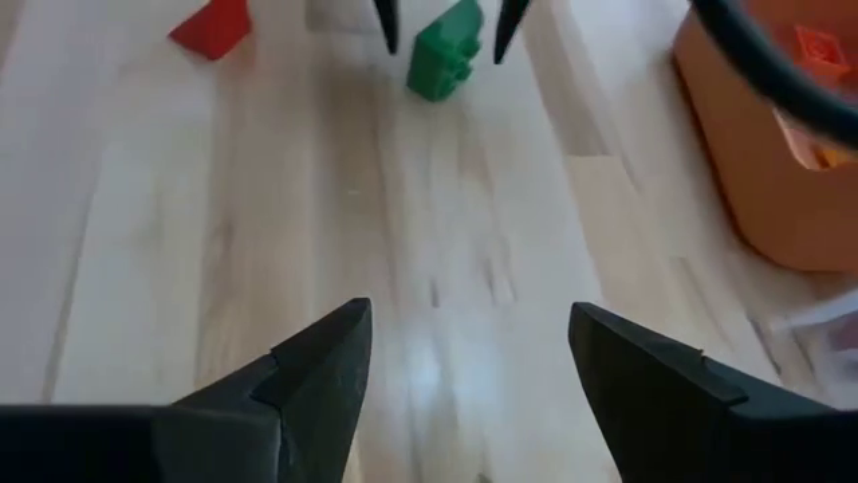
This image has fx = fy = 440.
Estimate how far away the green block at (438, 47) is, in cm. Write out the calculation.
True span ≈ 3.2 cm
Edges: (413, 43), (475, 55)
Span in pixels = √((475 - 413)² + (55 - 43)²) = 63 px
Distance = focal length × true span / span in pixels = 440 × 3.2 / 63 = 22.3 cm
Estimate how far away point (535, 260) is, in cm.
20.6
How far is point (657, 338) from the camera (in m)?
0.08
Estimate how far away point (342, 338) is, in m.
0.08
